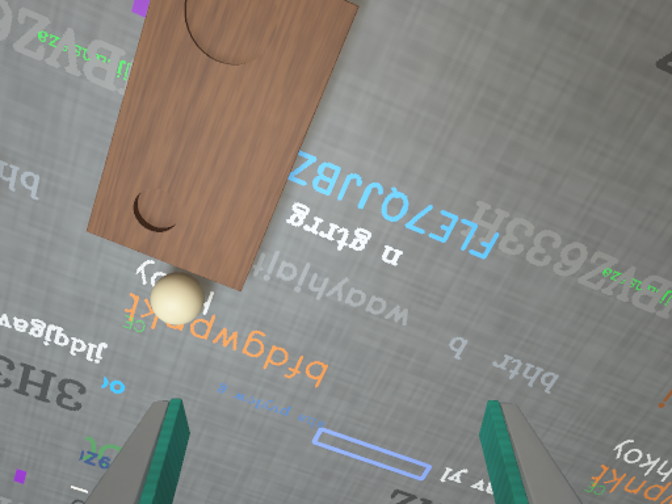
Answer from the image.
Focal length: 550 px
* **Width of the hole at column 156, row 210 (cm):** 2.5
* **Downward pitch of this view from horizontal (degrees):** 67
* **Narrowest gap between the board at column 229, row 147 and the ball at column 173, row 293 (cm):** 0.4
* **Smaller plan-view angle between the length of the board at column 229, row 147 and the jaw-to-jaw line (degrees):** 67
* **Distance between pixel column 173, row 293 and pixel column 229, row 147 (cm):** 8.7
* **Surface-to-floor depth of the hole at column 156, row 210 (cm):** 0.7
